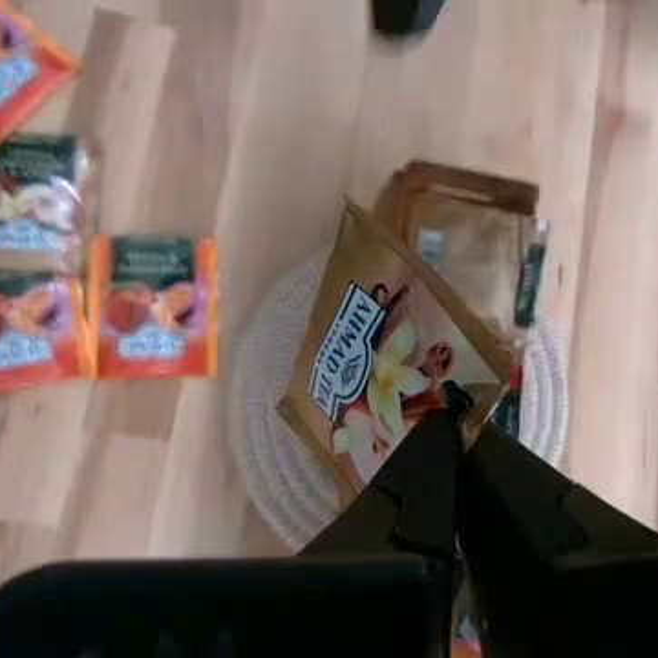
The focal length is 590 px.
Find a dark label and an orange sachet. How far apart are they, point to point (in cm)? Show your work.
Dark label: at (33, 158), depth: about 30.8 cm
Orange sachet: at (13, 335), depth: about 29.4 cm
Difference in the image plane: about 9.3 cm
Depth difference = 30.8 - 29.4 = 1.4 cm
Total distance = sqrt(difference in the image plane^2 + depth difference^2) = sqrt(9.3^2 + 1.4^2) = 9.4 cm
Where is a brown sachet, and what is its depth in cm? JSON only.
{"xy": [399, 359], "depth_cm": 12.3}
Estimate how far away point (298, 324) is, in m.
0.327
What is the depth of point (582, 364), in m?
0.372
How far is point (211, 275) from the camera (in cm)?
32.3
